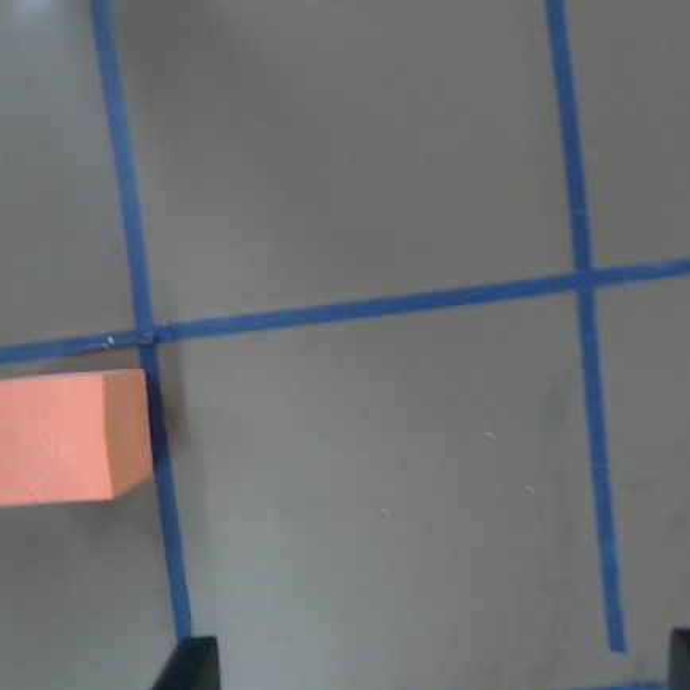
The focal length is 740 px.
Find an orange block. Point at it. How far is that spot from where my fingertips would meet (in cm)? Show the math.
Where the fingertips would meet: pixel (439, 650), depth ≈ 16.0 cm
Orange block: pixel (65, 433), depth ≈ 34.8 cm
Ahead = object depth - fingertip depth = 34.8 - 16.0 = 18.8 cm
Right of the fingertips ≈ -16.2 cm
Down from the fingertips ≈ -3.5 cm
Total distance = sqrt(ahead^2 + right^2 + down^2) = sqrt(18.8^2 + (-16.2)^2 + (-3.5)^2) = 25.1 cm
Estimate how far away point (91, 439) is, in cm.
34.9
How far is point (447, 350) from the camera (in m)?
0.406
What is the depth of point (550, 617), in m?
0.419
